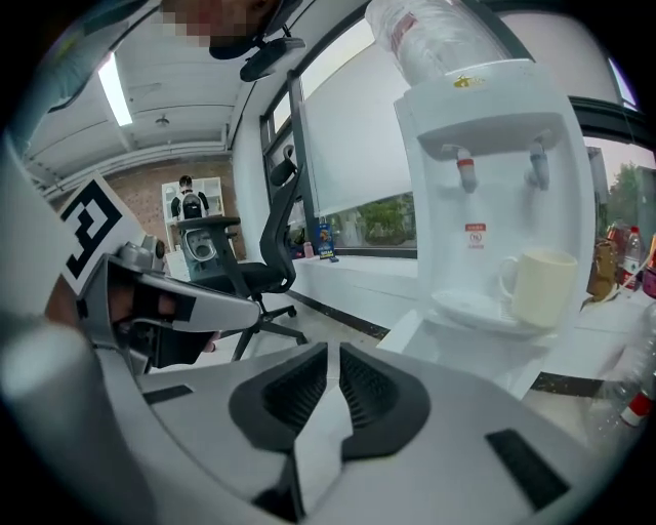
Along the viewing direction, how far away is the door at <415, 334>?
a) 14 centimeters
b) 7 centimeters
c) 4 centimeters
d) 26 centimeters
d) 26 centimeters
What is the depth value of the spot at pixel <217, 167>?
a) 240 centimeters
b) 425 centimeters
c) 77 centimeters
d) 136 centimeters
a) 240 centimeters
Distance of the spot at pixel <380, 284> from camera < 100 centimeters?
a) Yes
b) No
a) Yes
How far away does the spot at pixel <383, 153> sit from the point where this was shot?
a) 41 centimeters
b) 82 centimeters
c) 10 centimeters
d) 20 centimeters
b) 82 centimeters
